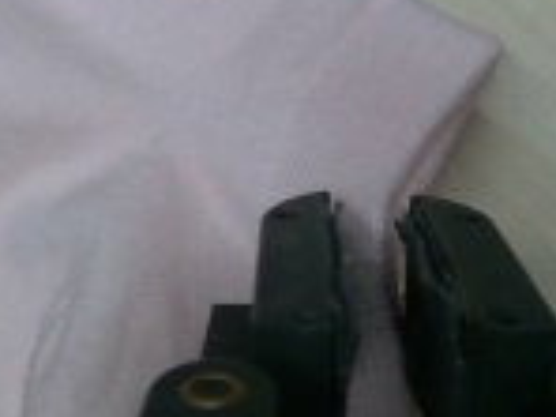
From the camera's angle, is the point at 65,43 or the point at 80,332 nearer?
the point at 80,332

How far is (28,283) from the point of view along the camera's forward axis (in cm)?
11.1

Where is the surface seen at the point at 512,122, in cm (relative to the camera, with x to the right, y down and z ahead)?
(3.7, -1.4, 12.7)

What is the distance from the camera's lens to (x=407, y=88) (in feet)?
0.346

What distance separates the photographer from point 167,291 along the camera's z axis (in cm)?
10.4

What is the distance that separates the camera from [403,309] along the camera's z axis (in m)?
0.093

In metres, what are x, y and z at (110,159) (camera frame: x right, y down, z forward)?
(-0.023, -0.007, 0.111)

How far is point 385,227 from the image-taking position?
0.323ft

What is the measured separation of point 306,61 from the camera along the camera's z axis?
0.363 feet

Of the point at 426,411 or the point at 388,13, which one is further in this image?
the point at 388,13

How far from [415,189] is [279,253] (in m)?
0.025

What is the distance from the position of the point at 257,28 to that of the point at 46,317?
49 mm

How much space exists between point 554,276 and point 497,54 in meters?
0.035

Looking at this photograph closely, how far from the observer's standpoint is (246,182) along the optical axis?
10.7cm

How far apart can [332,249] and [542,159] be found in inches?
2.08

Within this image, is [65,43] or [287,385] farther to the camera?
[65,43]

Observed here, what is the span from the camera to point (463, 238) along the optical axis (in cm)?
8.8

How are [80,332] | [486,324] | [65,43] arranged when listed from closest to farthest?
[486,324]
[80,332]
[65,43]

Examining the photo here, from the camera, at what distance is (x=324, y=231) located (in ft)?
0.297

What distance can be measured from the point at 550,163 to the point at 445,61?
3.0 centimetres

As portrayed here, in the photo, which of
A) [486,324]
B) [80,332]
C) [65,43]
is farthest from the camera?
[65,43]

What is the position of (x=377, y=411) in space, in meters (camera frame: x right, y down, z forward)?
(0.011, 0.023, 0.093)

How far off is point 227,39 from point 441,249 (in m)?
0.048
